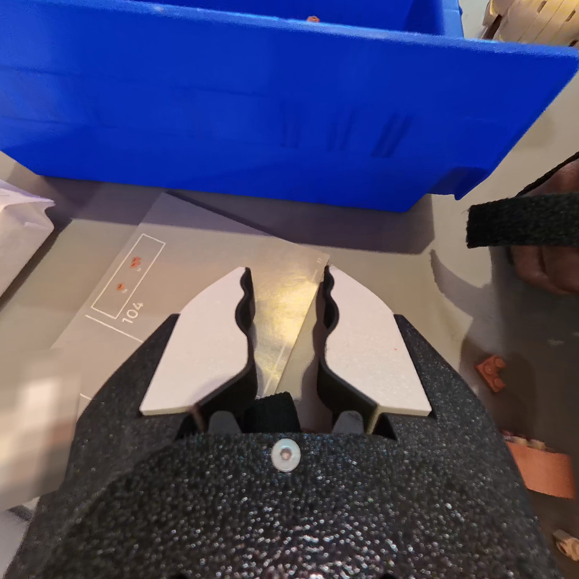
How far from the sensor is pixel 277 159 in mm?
132

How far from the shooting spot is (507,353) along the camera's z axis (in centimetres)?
14.8

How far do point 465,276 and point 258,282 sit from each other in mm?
137

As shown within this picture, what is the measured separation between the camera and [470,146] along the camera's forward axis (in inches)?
4.31

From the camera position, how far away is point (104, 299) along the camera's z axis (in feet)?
0.486

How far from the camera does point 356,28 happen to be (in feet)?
0.243

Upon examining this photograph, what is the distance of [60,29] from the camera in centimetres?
8.2

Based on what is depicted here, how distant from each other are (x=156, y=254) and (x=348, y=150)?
0.426 ft

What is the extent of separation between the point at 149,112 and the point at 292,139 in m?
0.066

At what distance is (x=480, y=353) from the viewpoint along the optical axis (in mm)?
147

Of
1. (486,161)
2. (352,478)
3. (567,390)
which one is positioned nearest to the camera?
(352,478)

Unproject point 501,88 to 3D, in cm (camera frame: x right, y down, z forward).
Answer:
(7.3, -7.0, 8.4)

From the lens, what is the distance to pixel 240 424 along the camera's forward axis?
0.424ft

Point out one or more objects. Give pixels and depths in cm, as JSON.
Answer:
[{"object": "blue bin", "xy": [282, 109], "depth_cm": 10.2}, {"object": "grey printed instruction page", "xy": [194, 266], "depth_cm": 15.6}, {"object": "white paper bag", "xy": [18, 226], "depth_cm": 13.9}]

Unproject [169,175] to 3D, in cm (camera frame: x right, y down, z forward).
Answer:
(-7.7, -7.3, 15.6)

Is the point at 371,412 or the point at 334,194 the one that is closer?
the point at 371,412

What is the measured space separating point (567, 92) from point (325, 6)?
0.740ft

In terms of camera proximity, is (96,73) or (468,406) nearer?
(468,406)
